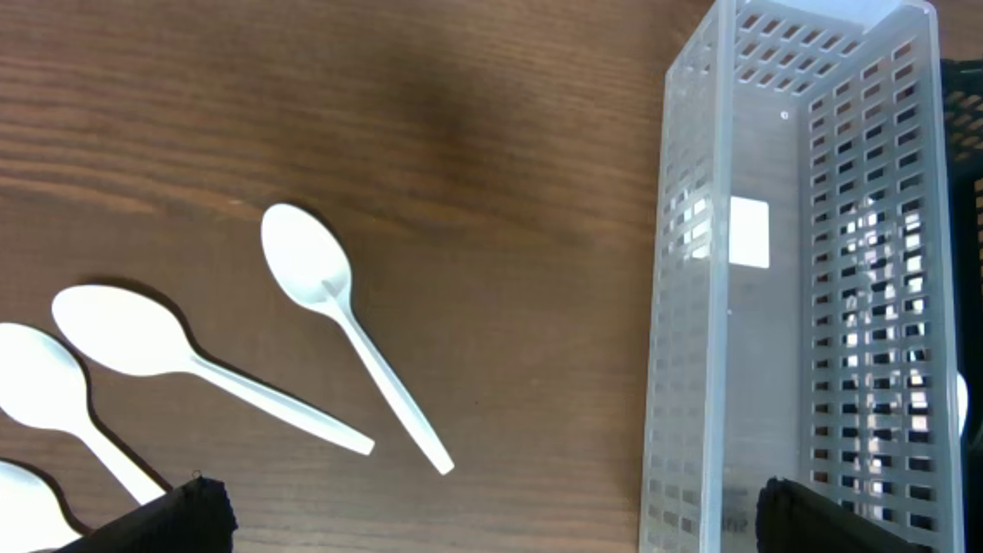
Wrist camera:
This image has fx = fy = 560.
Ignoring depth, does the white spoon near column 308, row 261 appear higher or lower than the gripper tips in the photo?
higher
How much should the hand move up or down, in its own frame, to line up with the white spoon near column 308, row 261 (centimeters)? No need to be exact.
down 4 cm
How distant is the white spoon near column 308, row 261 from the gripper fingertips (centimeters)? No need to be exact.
24 cm
